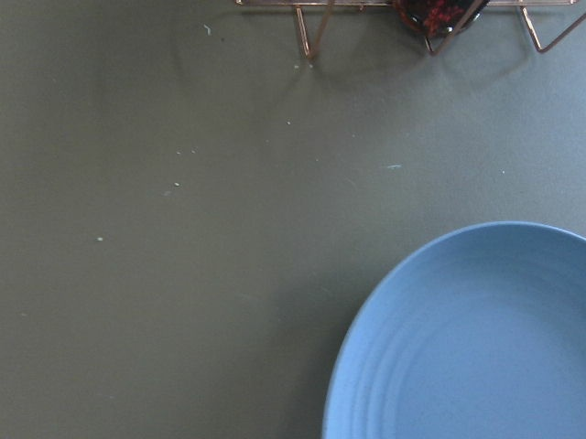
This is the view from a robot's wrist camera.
What's the front-to-back distance from the surface at (520,263) to the surface at (483,69), relative to the camera?
0.047 m.
The surface at (380,390) is how far from the surface at (483,69)?
0.229 m.
Compute the depth of the surface at (8,112) in camera coordinates.
0.234 m.
The surface at (88,187) from the surface at (8,112), distance?
0.062 m.
Depth reading at the surface at (88,187)?
0.231 m.
